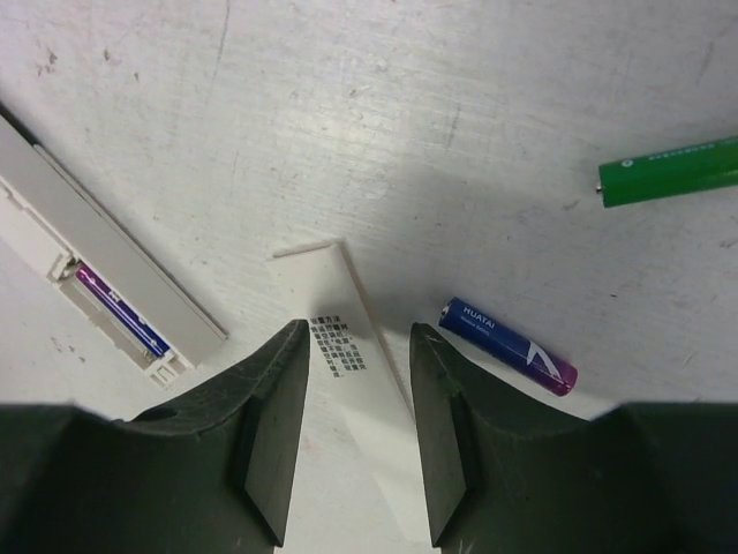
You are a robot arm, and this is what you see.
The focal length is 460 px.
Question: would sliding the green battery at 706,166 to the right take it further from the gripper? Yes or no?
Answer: Yes

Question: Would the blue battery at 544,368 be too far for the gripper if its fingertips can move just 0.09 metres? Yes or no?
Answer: No

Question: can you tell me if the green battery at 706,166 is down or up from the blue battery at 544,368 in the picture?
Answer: up

